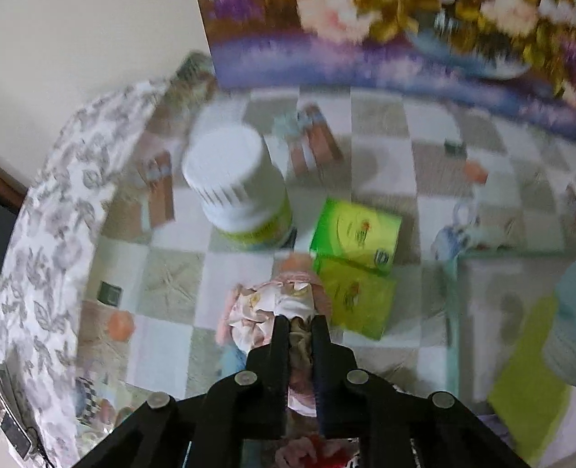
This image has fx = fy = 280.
Q1. The surface at (522, 320) and the surface at (427, 267): distance (centimetres)? Roughly is fine. Tell me briefly.
A1. 11 centimeters

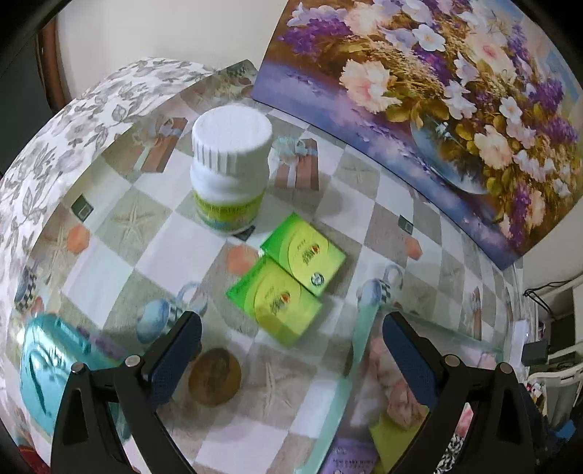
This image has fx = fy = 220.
Q2. The surface at (218, 127) and the surface at (386, 116): distance (centimetres)? Roughly is fine. Tell me briefly.
A2. 24 centimeters

